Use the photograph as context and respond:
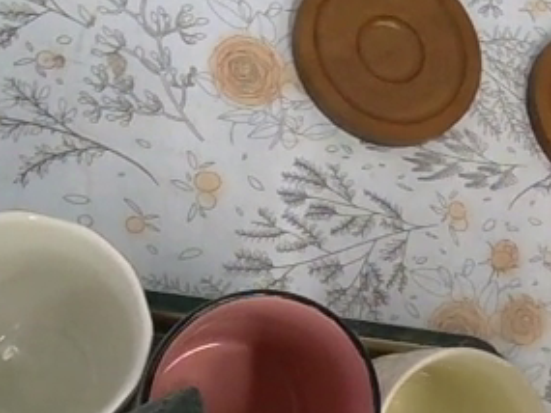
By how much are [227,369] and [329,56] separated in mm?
177

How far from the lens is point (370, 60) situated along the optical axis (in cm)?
47.6

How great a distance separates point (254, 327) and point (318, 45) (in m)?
0.17

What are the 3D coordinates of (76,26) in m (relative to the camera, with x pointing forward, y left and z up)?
(0.452, 0.094, 0.087)

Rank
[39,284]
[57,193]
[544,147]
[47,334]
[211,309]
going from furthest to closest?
[544,147] → [57,193] → [47,334] → [39,284] → [211,309]

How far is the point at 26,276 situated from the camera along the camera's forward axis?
0.35 metres

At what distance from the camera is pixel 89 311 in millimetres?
347

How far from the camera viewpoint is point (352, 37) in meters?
0.47

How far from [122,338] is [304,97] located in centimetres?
19.8

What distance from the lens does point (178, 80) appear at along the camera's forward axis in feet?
1.50

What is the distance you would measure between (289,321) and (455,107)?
0.635 feet

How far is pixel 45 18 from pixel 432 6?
0.671 feet

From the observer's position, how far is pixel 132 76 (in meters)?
0.45

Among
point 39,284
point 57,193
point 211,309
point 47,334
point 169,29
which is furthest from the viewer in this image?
point 169,29

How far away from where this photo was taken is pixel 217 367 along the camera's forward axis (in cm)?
41.6

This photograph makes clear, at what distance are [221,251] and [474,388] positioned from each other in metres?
0.14

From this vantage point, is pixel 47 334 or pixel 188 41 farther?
pixel 188 41

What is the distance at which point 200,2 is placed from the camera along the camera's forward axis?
0.47 metres

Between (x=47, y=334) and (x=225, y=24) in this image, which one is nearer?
(x=47, y=334)

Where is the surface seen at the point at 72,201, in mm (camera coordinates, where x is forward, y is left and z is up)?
(429, 94, 1)

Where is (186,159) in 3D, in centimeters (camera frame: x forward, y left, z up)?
(44.5, 4.2, 2.3)

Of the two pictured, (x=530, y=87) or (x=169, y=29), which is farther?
(x=530, y=87)

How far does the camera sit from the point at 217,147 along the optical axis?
45.1cm
